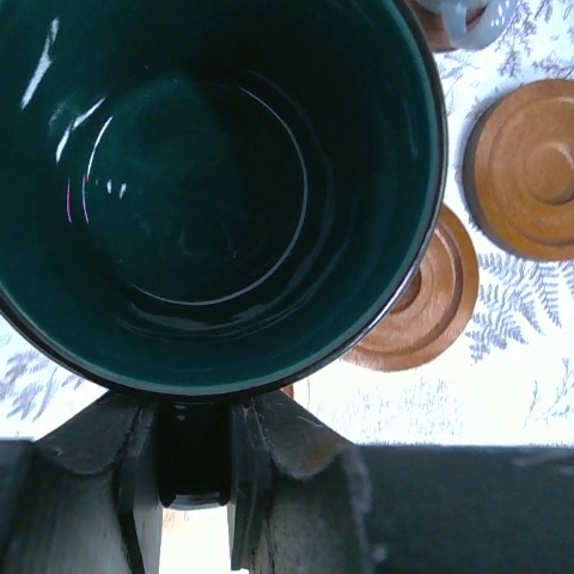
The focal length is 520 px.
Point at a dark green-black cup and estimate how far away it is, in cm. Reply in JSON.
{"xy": [191, 146], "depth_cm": 13.4}
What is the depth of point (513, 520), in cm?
3.1
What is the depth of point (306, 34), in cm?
10.9
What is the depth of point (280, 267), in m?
0.134
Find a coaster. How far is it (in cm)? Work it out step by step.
Position in the image: (551, 170)
Edge pixels: (551, 79), (551, 260)
Size in the image = 260 - 79 = 181 px
Actual size: about 10.8 cm
Depth = focal length * actual size / size in the image = 520 * 10.8 / 181 = 31.0 cm
